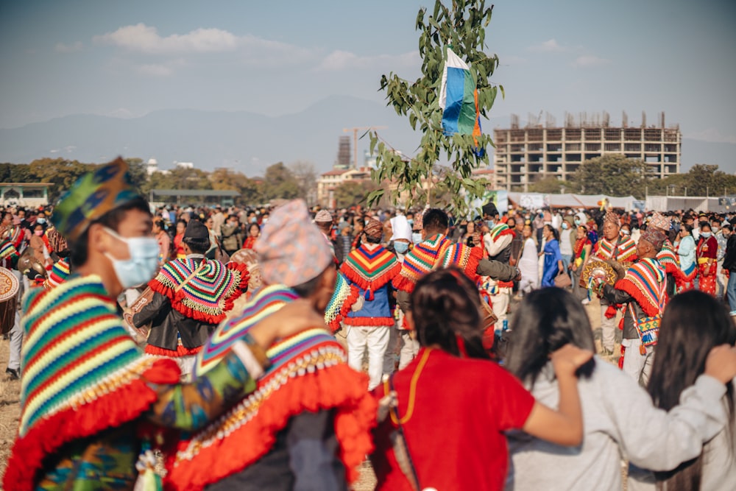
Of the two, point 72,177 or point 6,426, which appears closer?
point 6,426

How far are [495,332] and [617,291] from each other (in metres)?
3.47

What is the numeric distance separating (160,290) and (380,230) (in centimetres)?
271

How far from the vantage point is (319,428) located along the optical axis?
7.83 ft

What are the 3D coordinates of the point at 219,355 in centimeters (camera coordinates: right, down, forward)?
(-51, 38, 254)

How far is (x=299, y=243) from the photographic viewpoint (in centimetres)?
260

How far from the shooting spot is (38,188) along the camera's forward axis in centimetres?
5112

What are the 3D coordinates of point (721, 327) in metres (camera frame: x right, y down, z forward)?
(1.44, 0.33, 2.97)

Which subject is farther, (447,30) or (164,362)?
(447,30)

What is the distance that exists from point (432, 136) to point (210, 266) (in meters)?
2.79

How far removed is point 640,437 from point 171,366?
171 centimetres

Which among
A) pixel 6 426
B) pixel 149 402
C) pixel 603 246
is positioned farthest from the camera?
pixel 603 246

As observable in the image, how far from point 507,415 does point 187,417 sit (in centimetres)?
107

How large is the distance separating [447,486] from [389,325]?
17.8 feet

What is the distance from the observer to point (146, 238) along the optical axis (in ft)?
8.82

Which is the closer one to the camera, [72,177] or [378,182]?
[378,182]

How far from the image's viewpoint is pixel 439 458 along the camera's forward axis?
101 inches

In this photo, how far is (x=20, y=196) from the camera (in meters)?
45.8

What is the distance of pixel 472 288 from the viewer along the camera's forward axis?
2.81 m

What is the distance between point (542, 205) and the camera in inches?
1847

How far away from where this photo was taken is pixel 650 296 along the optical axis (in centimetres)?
635

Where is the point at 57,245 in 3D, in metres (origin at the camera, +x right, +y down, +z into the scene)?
(-3.14, 0.00, 7.41)

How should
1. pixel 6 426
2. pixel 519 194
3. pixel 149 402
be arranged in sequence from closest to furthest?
pixel 149 402
pixel 6 426
pixel 519 194
